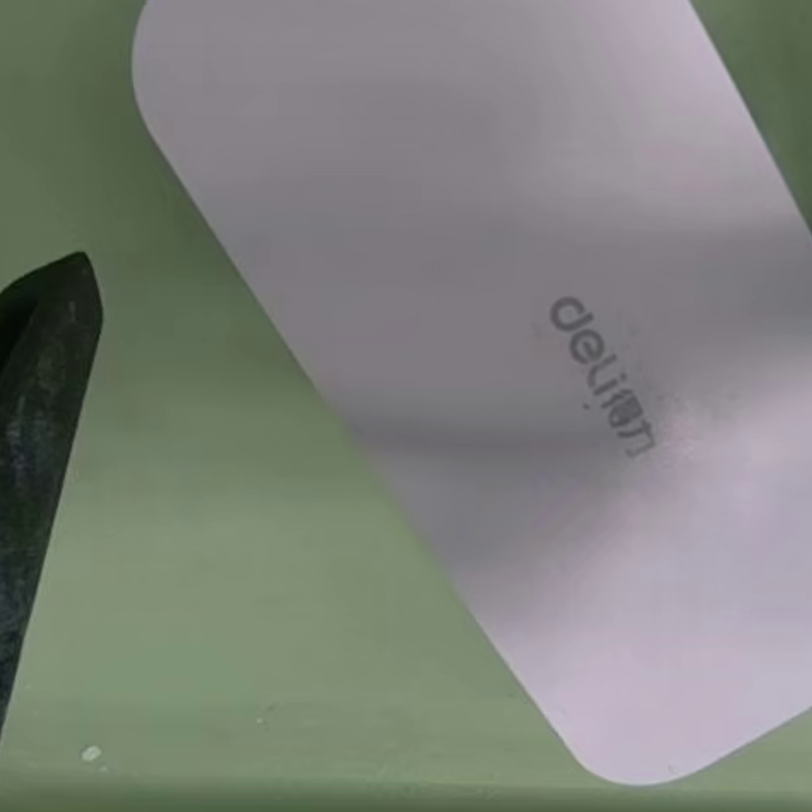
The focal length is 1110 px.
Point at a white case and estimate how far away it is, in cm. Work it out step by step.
Position in the image: (507, 271)
Edges: (347, 426), (773, 160)
Size in pixels = √((773 − 347)² + (426 − 160)²) = 502 px
Actual size ≈ 6.0 cm
Distance = focal length × actual size / size in pixels = 1110 × 6.0 / 502 = 13.3 cm
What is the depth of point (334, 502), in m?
0.168
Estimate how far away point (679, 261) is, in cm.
13.1
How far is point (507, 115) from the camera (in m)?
0.127
